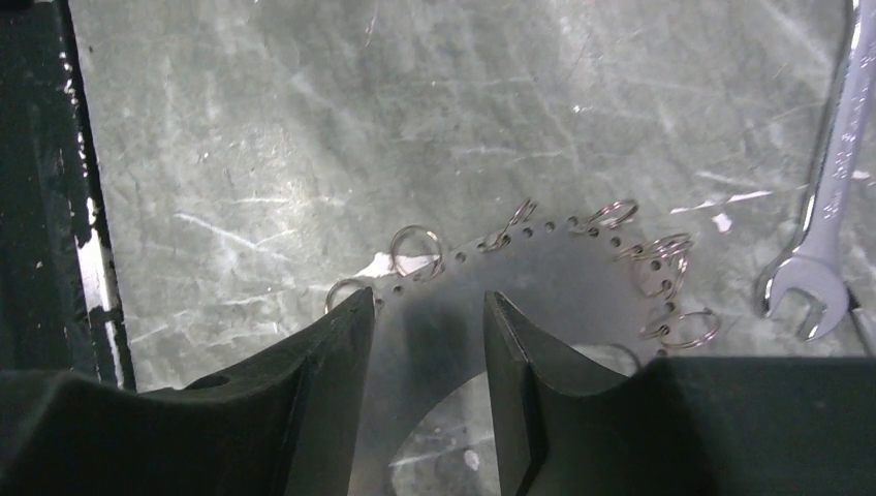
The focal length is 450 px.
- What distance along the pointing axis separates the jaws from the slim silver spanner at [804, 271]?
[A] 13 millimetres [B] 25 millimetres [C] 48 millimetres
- [B]
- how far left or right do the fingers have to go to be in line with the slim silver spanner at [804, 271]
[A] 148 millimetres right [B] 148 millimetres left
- [A]
